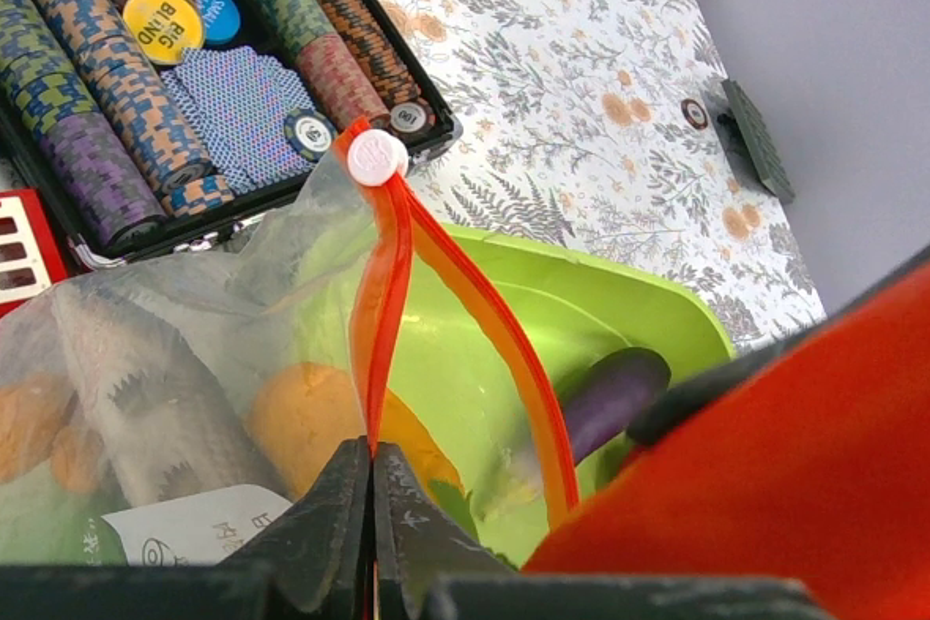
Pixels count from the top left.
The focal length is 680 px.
**Question:** How far does the camera sit from the fish at pixel (156, 406)? Answer in cm. Answer in JSON.
**Answer:** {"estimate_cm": 23.0}

**Question:** Is the fish at pixel (156, 406) located on the left relative to the gripper in this image? Answer in JSON.
**Answer:** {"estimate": true}

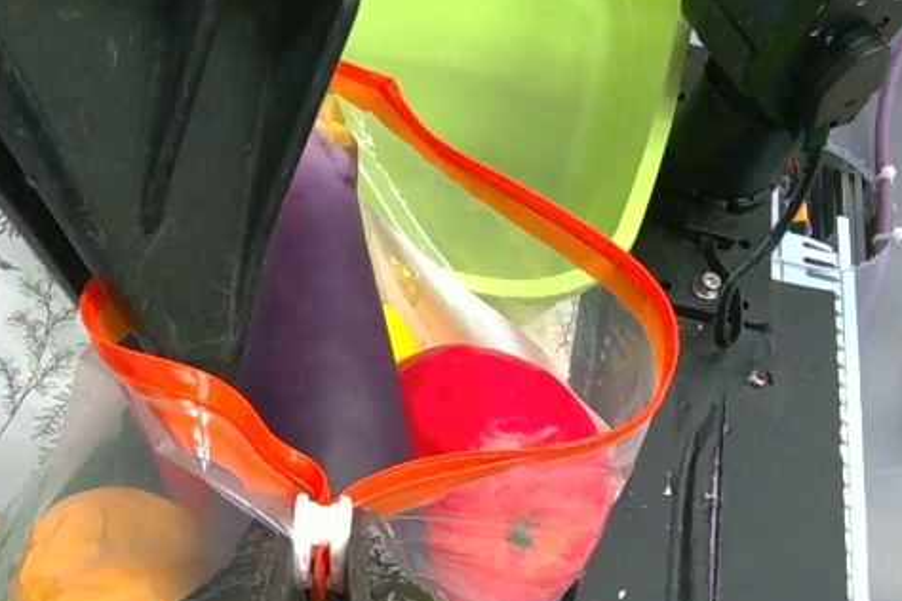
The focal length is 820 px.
**Question:** How far does the camera sit from the purple eggplant? Answer in cm. Answer in JSON.
**Answer:** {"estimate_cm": 17.2}

**Question:** Is the red apple located on the left relative to the gripper in this image? Answer in JSON.
**Answer:** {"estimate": false}

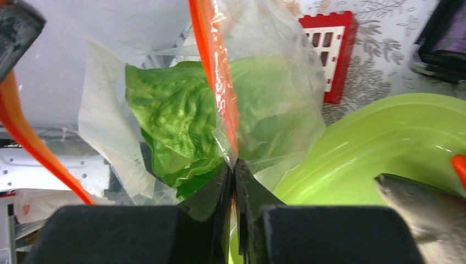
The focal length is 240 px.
**Question:** How far does the camera sit from the fish at pixel (431, 208)? Answer in cm. Answer in JSON.
**Answer:** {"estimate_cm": 19.4}

**Question:** Is the fish at pixel (431, 208) located on the left relative to the gripper in this image? Answer in JSON.
**Answer:** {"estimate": false}

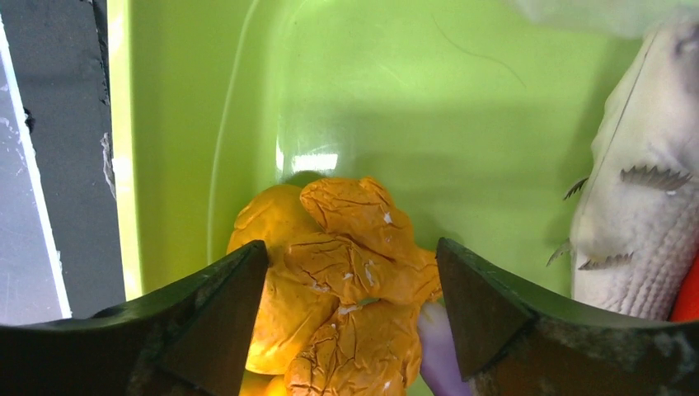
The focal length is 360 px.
**Question:** How far does the camera sit from the fish at pixel (632, 242)? Answer in cm. Answer in JSON.
**Answer:** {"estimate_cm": 14.1}

**Question:** Is the fish at pixel (632, 242) located on the left relative to the gripper in this image? Answer in JSON.
**Answer:** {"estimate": false}

